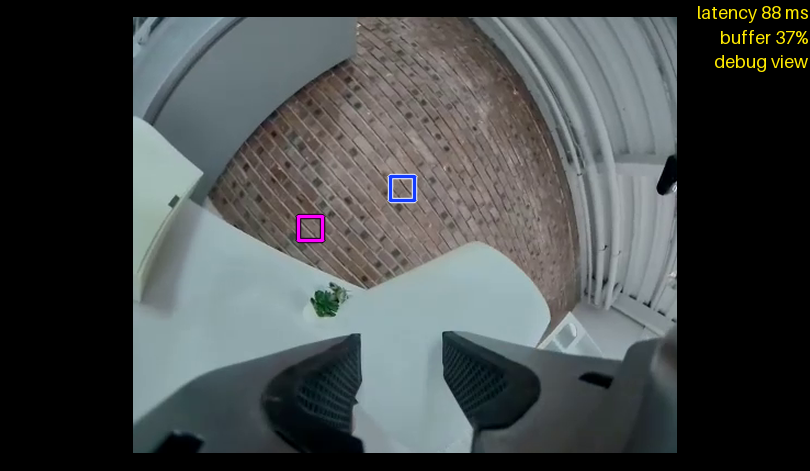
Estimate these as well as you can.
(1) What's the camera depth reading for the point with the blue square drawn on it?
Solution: 90.0 cm
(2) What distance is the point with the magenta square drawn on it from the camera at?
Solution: 83.3 cm
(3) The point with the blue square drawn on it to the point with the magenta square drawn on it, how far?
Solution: 54.6 cm
